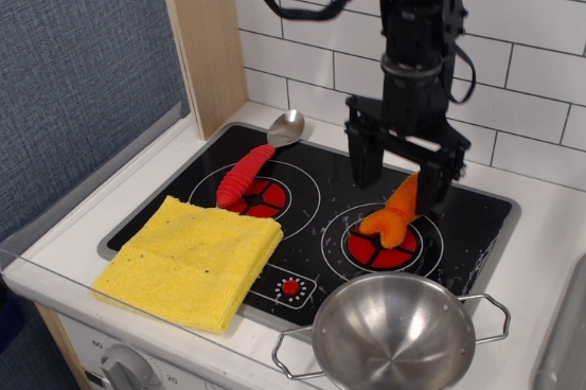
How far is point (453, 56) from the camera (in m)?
0.432
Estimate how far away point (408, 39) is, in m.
0.398
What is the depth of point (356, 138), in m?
0.470
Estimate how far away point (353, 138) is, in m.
0.472
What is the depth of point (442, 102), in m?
0.451
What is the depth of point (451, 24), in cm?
39.8
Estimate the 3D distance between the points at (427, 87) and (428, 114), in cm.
2.4
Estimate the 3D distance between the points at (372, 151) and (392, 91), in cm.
6.8
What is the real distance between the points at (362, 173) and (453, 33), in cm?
12.7
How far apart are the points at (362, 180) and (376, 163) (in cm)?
1.8
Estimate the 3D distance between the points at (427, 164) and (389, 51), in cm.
7.9
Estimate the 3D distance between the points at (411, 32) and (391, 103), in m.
0.053
